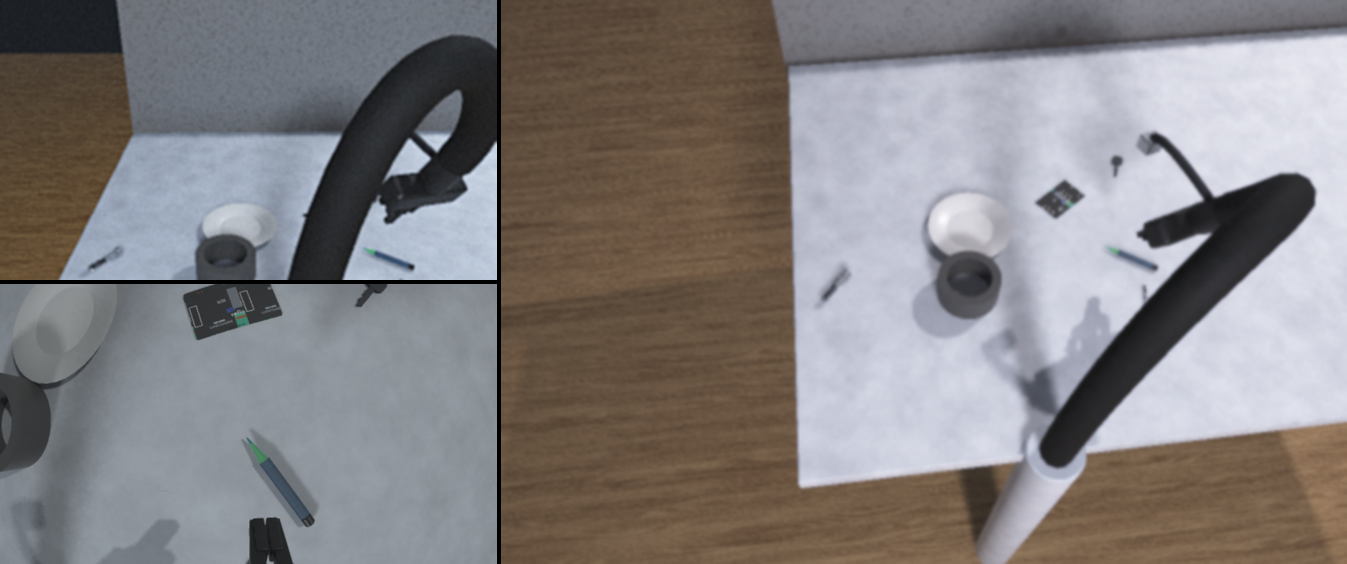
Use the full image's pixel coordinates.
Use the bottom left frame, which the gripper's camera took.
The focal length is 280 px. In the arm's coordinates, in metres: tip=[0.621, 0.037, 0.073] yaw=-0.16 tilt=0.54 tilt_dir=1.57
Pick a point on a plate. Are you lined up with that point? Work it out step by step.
Plate: pixel (63, 320)
Where the gripper would land: (258, 490)
Error right in the image ≈ -0.208 m
Error up in the image ≈ 0.186 m
Image right, in the arm's axes = (cos(yaw), sin(yaw)) = (cos(-0.16), sin(-0.16)) = (0.987, -0.159)
Image up, in the arm's axes = (-sin(yaw), cos(yaw)) = (0.159, 0.987)
Move = error right × image right + error up × image up = -0.208 × (0.987, -0.159) + 0.186 × (0.159, 0.987) = (-0.176, 0.217) m
Target = tip + move = (0.621, 0.037) + (-0.176, 0.217) = (0.445, 0.254) m
Length of the move = √((-0.176)² + 0.217²) = 0.279 m
Lined up (within 0.02 m)? 0.279 ≥ 0.02, so no
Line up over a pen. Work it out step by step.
Pen: pixel (283, 485)
Where the gripper would land: (258, 490)
Error right in the image ≈ 0.021 m
Error up in the image ≈ 0.005 m
Image right, in the arm's axes = (cos(yaw), sin(yaw)) = (cos(-0.16), sin(-0.16)) = (0.987, -0.159)
Image up, in the arm's axes = (-sin(yaw), cos(yaw)) = (0.159, 0.987)
Move = error right × image right + error up × image up = 0.021 × (0.987, -0.159) + 0.005 × (0.159, 0.987) = (0.022, 0.002) m
Target = tip + move = (0.621, 0.037) + (0.022, 0.002) = (0.643, 0.039) m
Length of the move = √(0.022² + 0.002²) = 0.022 m
Already lined up (within 0.02 m)? 0.022 ≥ 0.02, so no
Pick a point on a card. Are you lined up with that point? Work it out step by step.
Card: pixel (231, 304)
Where the gripper would land: (258, 490)
Error right in the image ≈ -0.020 m
Error up in the image ≈ 0.175 m
Image right, in the arm's axes = (cos(yaw), sin(yaw)) = (cos(-0.16), sin(-0.16)) = (0.987, -0.159)
Image up, in the arm's axes = (-sin(yaw), cos(yaw)) = (0.159, 0.987)
Move = error right × image right + error up × image up = -0.020 × (0.987, -0.159) + 0.175 × (0.159, 0.987) = (0.008, 0.176) m
Target = tip + move = (0.621, 0.037) + (0.008, 0.176) = (0.629, 0.213) m
Length of the move = √(0.008² + 0.176²) = 0.176 m
Lined up (within 0.02 m)? 0.176 ≥ 0.02, so no
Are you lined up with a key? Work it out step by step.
Key: pixel (373, 287)
Where the gripper would land: (258, 490)
Error right in the image ≈ 0.126 m
Error up in the image ≈ 0.202 m
Image right, in the arm's axes = (cos(yaw), sin(yaw)) = (cos(-0.16), sin(-0.16)) = (0.987, -0.159)
Image up, in the arm's axes = (-sin(yaw), cos(yaw)) = (0.159, 0.987)
Move = error right × image right + error up × image up = 0.126 × (0.987, -0.159) + 0.202 × (0.159, 0.987) = (0.156, 0.179) m
Target = tip + move = (0.621, 0.037) + (0.156, 0.179) = (0.777, 0.216) m
Length of the move = √(0.156² + 0.179²) = 0.237 m
Lined up (within 0.02 m)? 0.237 ≥ 0.02, so no
